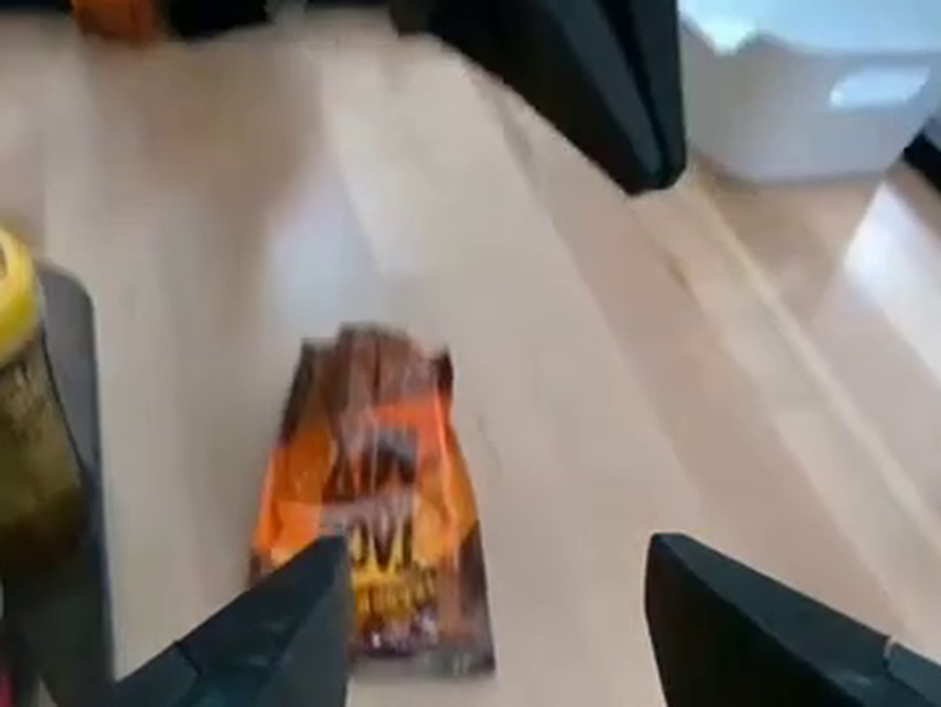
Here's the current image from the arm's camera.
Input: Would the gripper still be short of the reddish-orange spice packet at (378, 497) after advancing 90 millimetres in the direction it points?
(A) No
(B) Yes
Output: (B)
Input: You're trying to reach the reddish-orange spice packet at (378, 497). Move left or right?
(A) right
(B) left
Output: (B)
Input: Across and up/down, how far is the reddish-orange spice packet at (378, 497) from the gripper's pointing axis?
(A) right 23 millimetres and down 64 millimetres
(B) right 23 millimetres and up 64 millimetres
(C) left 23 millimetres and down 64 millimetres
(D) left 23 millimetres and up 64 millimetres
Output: (C)
